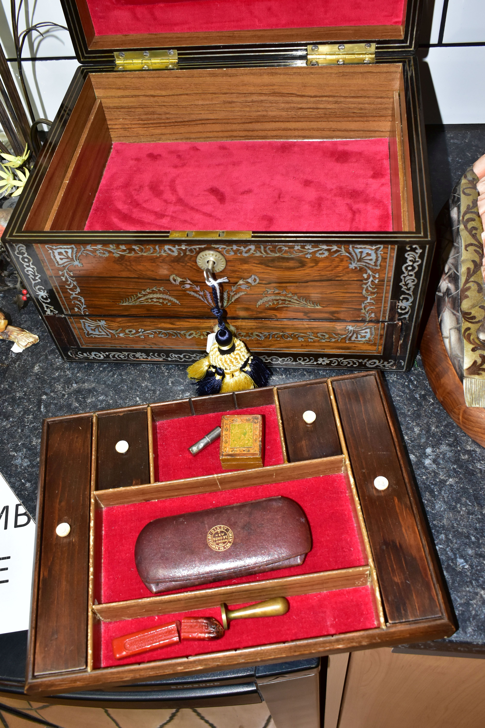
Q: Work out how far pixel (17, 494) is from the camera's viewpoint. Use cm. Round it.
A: 75 cm
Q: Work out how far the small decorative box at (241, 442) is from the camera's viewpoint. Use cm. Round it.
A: 70 cm
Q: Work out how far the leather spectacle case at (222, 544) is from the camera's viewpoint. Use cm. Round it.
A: 66 cm
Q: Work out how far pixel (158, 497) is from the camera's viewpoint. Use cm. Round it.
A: 71 cm
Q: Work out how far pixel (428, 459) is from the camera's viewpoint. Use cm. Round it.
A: 75 cm
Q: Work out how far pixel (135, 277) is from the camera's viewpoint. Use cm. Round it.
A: 72 cm
